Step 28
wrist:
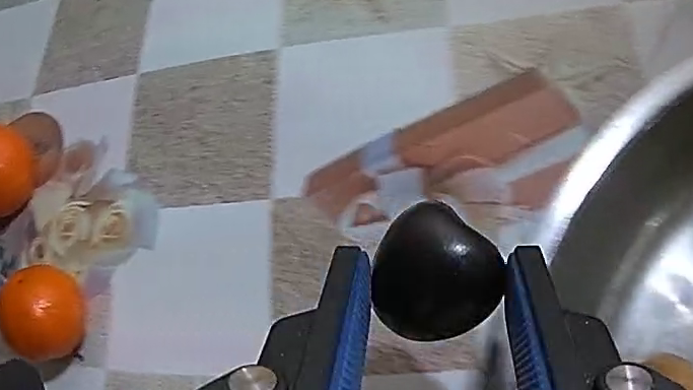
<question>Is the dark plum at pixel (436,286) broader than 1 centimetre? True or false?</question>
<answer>True.</answer>
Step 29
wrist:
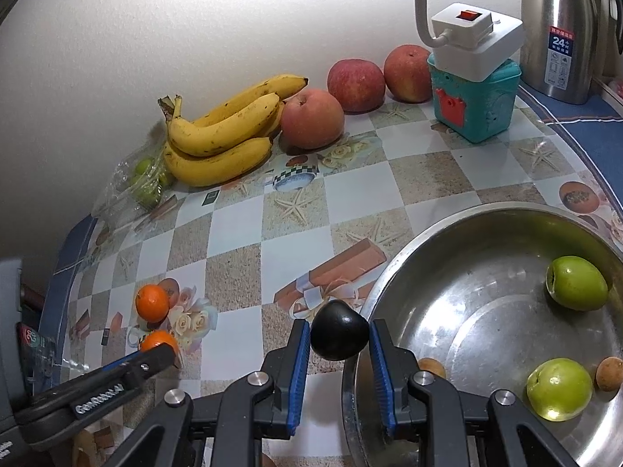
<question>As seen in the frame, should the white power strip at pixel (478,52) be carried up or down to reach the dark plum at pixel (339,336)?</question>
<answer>down</answer>
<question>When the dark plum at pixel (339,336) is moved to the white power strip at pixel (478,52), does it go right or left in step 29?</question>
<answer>right</answer>
